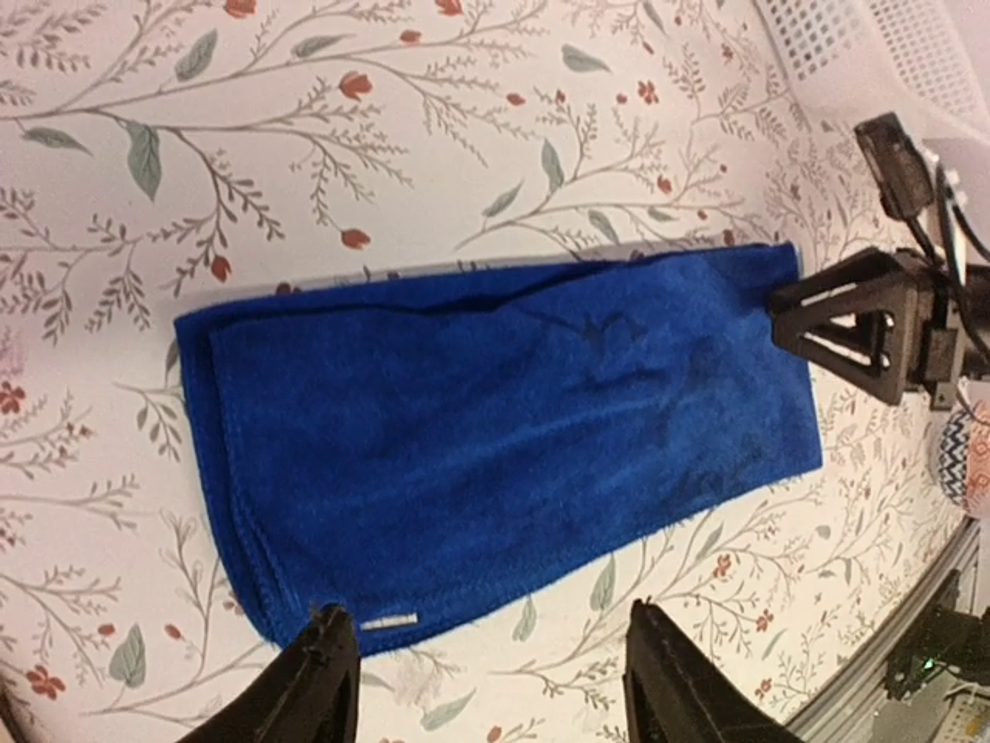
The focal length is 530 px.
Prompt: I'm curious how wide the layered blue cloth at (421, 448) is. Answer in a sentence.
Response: To fit around the layered blue cloth at (421, 448), the fingers should spread 14.6 centimeters.

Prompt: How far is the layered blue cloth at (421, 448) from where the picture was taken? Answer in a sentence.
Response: Relative to the camera, the layered blue cloth at (421, 448) sits at a depth of 20.6 centimeters.

